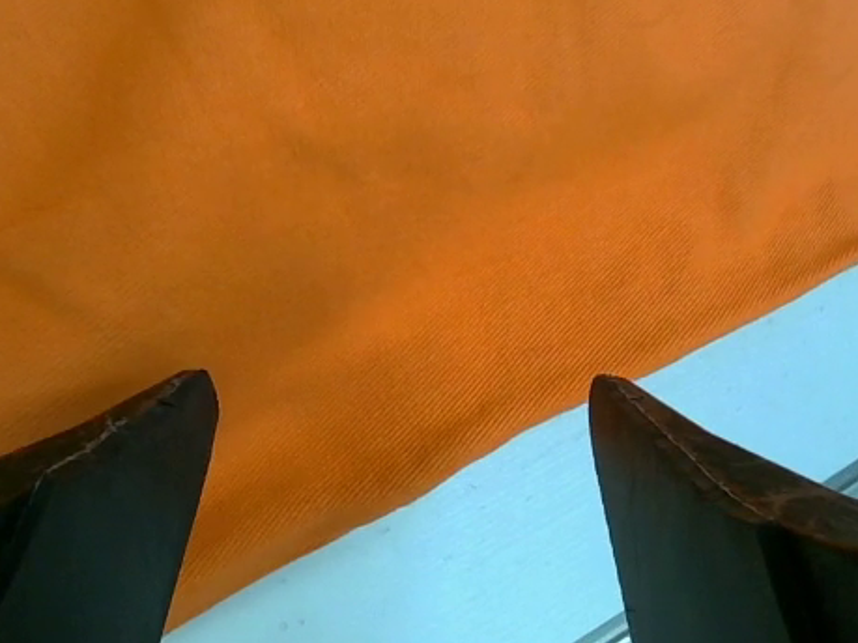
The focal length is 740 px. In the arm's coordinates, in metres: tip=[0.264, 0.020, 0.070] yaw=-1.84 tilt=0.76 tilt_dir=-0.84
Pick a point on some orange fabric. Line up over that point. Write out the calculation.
Orange fabric: at (412, 142)
Where the gripper would land: (327, 334)
Error right in the image ~ 0.018 m
Error up in the image ~ 0.048 m
Image right, in the arm's axes = (cos(yaw), sin(yaw)) = (cos(-1.84), sin(-1.84)) = (-0.266, -0.964)
Image up, in the arm's axes = (-sin(yaw), cos(yaw)) = (0.964, -0.266)
Move = error right * image right + error up * image up = 0.018 * (-0.266, -0.964) + 0.048 * (0.964, -0.266) = (0.041, -0.030) m
Target = tip + move = (0.264, 0.020) + (0.041, -0.030) = (0.305, -0.010) m
Length of the move = sqrt(0.041**2 + (-0.030)**2) = 0.051 m
Already lined up (within 0.02 m)? 0.051 >= 0.02, so no
